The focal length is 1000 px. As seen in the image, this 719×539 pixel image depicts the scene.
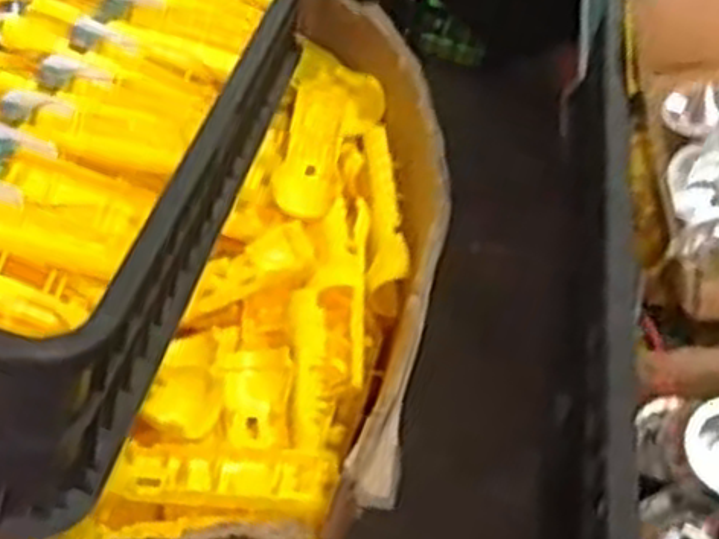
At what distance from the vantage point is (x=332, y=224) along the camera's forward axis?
2.471ft

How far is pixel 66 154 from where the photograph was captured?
57.1cm

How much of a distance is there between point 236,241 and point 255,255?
0.03 meters

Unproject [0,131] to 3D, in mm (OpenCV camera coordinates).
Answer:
(-210, -80, 558)

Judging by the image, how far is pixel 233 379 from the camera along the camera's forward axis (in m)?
0.65

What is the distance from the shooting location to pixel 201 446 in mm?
618

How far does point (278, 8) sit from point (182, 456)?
11.91 inches

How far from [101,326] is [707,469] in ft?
0.98

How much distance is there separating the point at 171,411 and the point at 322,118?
0.31m

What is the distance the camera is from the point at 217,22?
740 mm

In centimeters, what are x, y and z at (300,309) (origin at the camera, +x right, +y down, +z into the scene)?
(-4.1, 2.6, 67.2)

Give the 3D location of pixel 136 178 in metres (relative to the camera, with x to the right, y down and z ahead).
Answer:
(-0.131, -0.053, 0.571)

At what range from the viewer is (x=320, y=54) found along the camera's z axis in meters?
0.90

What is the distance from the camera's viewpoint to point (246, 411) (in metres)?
0.65

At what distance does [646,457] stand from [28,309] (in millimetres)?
316

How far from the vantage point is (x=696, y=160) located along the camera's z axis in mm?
632

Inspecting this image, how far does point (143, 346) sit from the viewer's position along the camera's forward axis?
0.56 meters

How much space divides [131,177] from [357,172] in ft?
0.87
